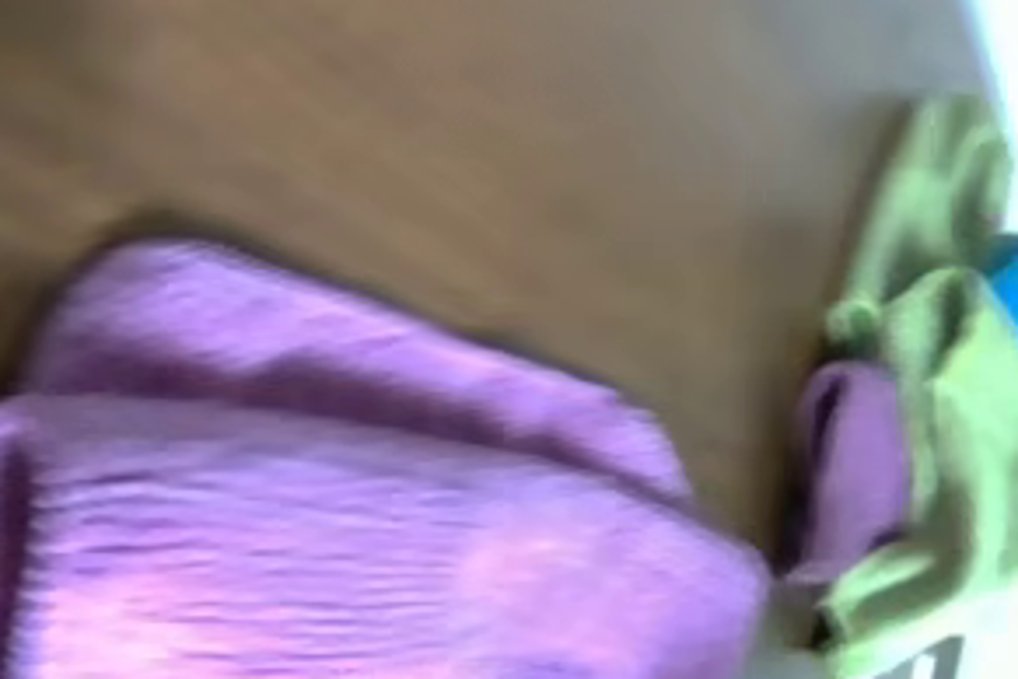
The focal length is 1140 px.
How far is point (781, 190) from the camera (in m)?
0.451
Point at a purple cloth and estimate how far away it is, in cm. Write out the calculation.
Position in the image: (855, 446)
Edges: (847, 568), (860, 362)
Size in pixels = sqrt((860 - 847)^2 + (568 - 362)^2) = 206 px
Real size ≈ 9.9 cm
Distance from the camera = focal length * real size / size in pixels = 1140 * 9.9 / 206 = 54.8 cm
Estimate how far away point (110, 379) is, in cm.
18.4
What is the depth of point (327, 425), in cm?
21.1
